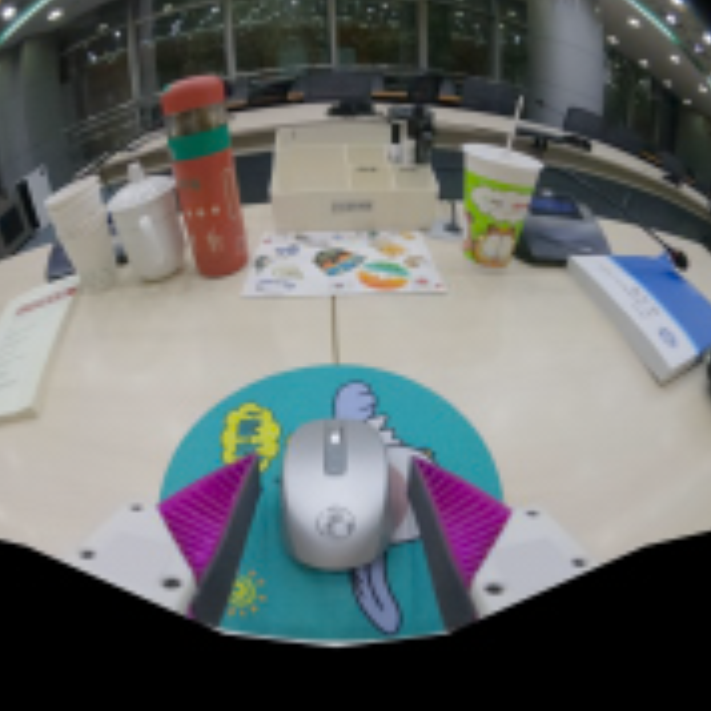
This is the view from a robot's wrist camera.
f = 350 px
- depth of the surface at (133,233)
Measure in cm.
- 30.8 cm
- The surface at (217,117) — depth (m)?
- 0.258 m
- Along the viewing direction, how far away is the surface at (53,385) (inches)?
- 9.7 in
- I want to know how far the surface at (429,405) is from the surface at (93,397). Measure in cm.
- 28.2 cm
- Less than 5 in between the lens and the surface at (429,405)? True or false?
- False
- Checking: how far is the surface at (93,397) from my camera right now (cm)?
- 24.3 cm
